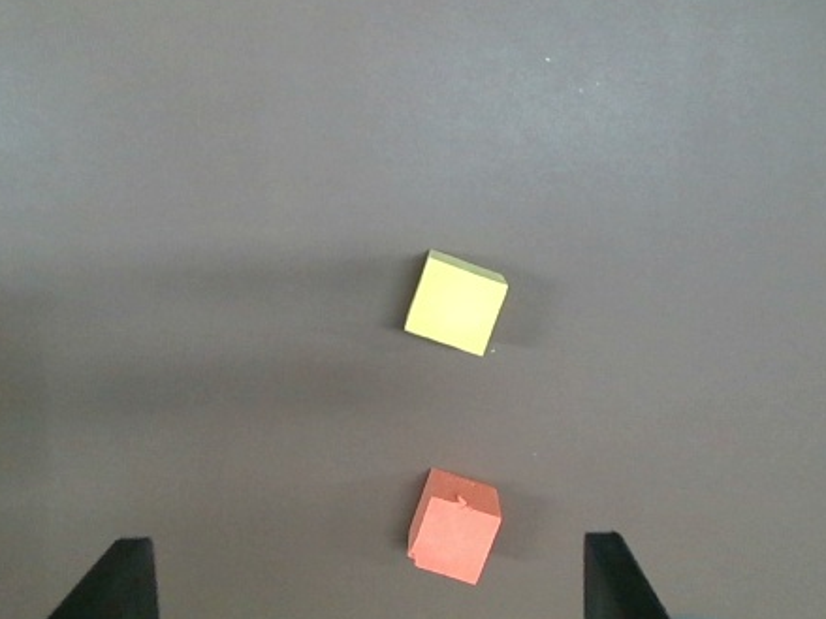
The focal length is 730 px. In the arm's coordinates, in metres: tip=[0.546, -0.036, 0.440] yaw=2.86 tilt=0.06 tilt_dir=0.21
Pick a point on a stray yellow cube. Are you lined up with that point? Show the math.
Stray yellow cube: pixel (460, 296)
Spot straight below the gripper: (426, 286)
Offset right in the image ≈ 0.025 m
Offset up in the image ≈ -0.007 m
Image right, in the arm's axes = (cos(yaw), sin(yaw)) = (cos(2.86), sin(2.86)) = (-0.961, 0.278)
Image up, in the arm's axes = (-sin(yaw), cos(yaw)) = (-0.278, -0.961)
Move = offset right × image right + offset up × image up = 0.025 × (-0.961, 0.278) + (-0.007) × (-0.278, -0.961) = (-0.022, 0.014) m
Target = tip + move = (0.546, -0.036) + (-0.022, 0.014) = (0.524, -0.022) m
Length of the move = √((-0.022)² + 0.014²) = 0.026 m
Lined up (within 0.02 m)? 0.026 ≥ 0.02, so no
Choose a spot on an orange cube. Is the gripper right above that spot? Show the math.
Orange cube: pixel (456, 525)
Spot straight below the gripper: (426, 286)
Offset right in the image ≈ 0.021 m
Offset up in the image ≈ -0.190 m
Image right, in the arm's axes = (cos(yaw), sin(yaw)) = (cos(2.86), sin(2.86)) = (-0.961, 0.278)
Image up, in the arm's axes = (-sin(yaw), cos(yaw)) = (-0.278, -0.961)
Move = offset right × image right + offset up × image up = 0.021 × (-0.961, 0.278) + (-0.190) × (-0.278, -0.961) = (0.033, 0.188) m
Target = tip + move = (0.546, -0.036) + (0.033, 0.188) = (0.579, 0.152) m
Length of the move = √(0.033² + 0.188²) = 0.191 m
Lined up (within 0.02 m)? 0.191 ≥ 0.02, so no
